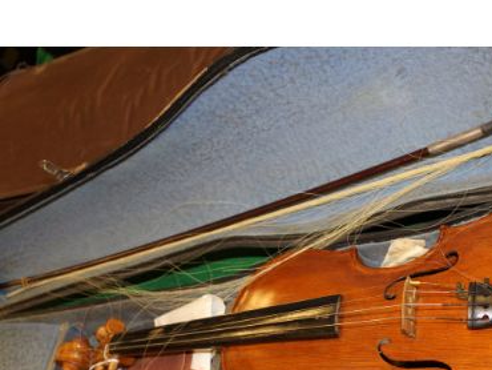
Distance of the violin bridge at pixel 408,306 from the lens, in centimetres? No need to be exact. about 71 cm
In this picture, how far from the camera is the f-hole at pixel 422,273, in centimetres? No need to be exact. about 73 cm
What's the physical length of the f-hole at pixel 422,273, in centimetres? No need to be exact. about 7 cm
